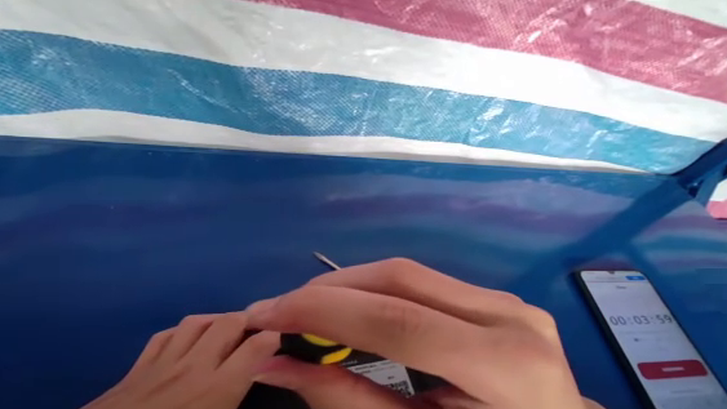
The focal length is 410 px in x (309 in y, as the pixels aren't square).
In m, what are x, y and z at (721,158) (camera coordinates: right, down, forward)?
(0.442, -0.075, 0.483)

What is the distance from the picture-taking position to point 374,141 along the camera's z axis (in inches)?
17.41

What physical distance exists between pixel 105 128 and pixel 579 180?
1.848 ft

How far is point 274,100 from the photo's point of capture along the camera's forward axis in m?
0.372

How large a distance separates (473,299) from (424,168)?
0.403 m

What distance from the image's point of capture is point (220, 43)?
1.093 ft

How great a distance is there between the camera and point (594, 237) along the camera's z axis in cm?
61.7

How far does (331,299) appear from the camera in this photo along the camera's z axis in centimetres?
9.7

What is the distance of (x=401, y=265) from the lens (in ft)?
0.382

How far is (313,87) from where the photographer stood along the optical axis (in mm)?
378

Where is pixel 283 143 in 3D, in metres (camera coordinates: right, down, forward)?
(-0.076, -0.076, 0.408)

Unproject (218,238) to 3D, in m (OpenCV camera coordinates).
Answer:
(-0.177, 0.056, 0.511)

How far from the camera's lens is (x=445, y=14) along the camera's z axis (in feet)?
1.133

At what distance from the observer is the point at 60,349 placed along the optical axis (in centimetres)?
49.5

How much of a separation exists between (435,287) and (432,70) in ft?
1.138
